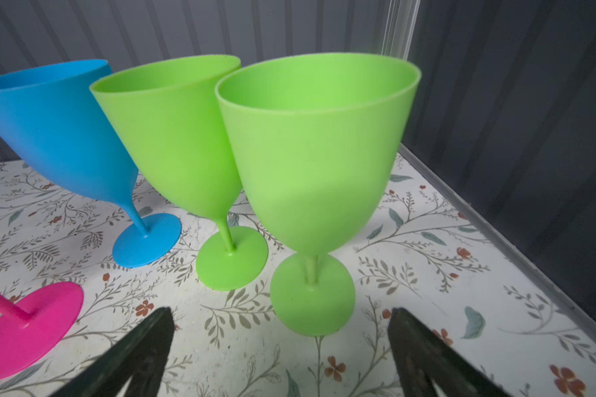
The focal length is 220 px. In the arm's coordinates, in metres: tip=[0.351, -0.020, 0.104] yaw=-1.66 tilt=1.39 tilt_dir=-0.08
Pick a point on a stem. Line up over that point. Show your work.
Stem: at (128, 207)
Spot straight below the gripper: (285, 390)
Offset right in the image ≈ -0.153 m
Offset up in the image ≈ 0.125 m
Image right, in the arm's axes = (cos(yaw), sin(yaw)) = (cos(-1.66), sin(-1.66)) = (-0.089, -0.996)
Image up, in the arm's axes = (-sin(yaw), cos(yaw)) = (0.996, -0.089)
Move = offset right * image right + offset up * image up = -0.153 * (-0.089, -0.996) + 0.125 * (0.996, -0.089) = (0.138, 0.141) m
Target = tip + move = (0.351, -0.020) + (0.138, 0.141) = (0.489, 0.121) m
Distance to move = sqrt(0.138^2 + 0.141^2) = 0.197 m
Lined up to begin with (within 0.02 m)? 0.197 >= 0.02, so no
